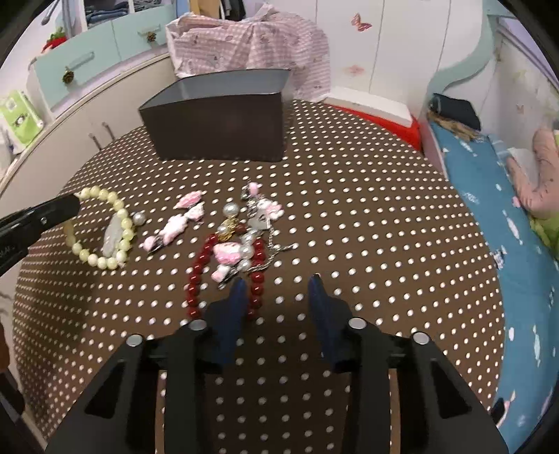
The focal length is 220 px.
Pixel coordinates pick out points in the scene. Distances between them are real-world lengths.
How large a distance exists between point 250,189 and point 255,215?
0.074ft

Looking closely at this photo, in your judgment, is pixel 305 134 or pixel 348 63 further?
pixel 348 63

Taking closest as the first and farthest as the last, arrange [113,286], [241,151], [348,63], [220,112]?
1. [113,286]
2. [220,112]
3. [241,151]
4. [348,63]

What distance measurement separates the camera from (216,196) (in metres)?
0.17

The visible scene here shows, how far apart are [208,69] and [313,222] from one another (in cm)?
90.9

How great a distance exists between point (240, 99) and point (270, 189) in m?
0.08

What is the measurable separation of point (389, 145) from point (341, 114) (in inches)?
3.28

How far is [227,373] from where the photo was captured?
10.1cm

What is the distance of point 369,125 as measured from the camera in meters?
0.24

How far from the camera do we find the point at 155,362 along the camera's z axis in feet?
0.20

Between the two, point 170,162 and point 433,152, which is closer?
point 170,162

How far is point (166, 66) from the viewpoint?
67.2cm

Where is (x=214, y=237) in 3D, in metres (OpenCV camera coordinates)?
(-0.042, 0.003, 0.146)

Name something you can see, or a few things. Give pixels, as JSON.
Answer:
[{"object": "red bead bracelet", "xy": [196, 279]}]

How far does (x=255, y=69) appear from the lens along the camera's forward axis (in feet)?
0.63

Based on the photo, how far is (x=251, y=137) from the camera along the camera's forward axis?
17.6 centimetres

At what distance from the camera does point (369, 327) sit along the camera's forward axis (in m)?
0.07

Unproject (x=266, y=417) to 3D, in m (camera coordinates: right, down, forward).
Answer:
(-0.005, 0.100, 0.086)
